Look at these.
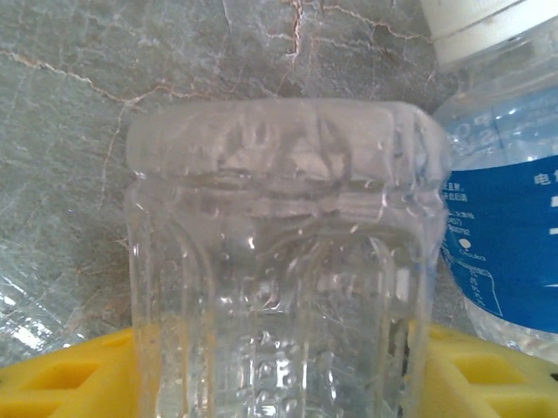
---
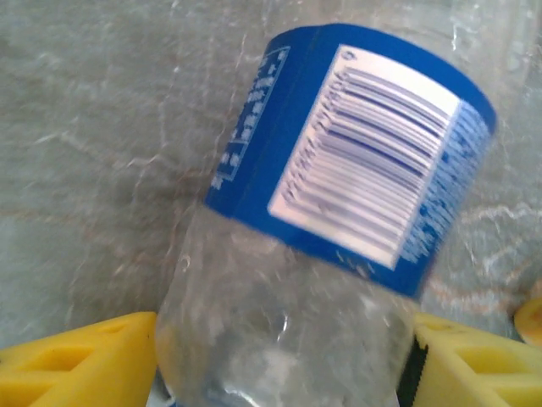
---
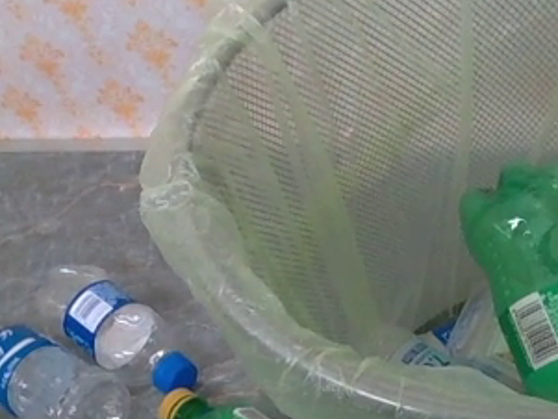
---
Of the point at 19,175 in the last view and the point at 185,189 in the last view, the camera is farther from the point at 19,175 in the last view.
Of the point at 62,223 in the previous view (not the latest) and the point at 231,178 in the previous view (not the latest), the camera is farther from the point at 62,223 in the previous view (not the latest).
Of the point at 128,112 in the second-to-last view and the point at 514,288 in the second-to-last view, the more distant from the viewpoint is the point at 514,288 in the second-to-last view.
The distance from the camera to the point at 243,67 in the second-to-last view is 107mm.
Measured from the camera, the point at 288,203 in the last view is 352mm away.
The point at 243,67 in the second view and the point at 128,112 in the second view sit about 38mm from each other.
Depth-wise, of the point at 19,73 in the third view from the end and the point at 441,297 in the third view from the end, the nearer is the point at 19,73 in the third view from the end.
